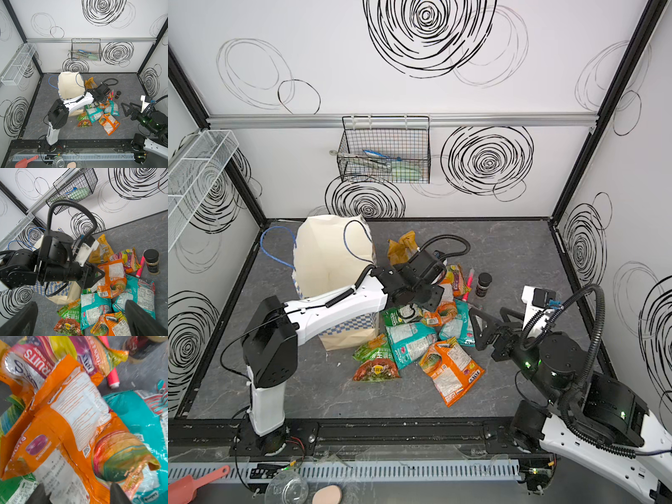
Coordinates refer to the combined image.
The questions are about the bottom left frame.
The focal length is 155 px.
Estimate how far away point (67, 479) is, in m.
0.12
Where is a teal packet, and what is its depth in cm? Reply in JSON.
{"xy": [166, 429], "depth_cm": 18.4}
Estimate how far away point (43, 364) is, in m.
0.18
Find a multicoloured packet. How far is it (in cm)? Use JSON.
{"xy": [62, 342], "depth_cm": 20.5}
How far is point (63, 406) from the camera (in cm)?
14.4
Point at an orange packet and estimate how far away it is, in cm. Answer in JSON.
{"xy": [62, 433], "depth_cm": 13.1}
